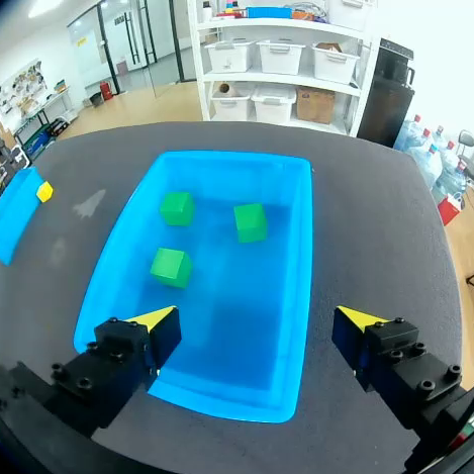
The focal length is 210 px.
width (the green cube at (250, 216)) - 30 mm
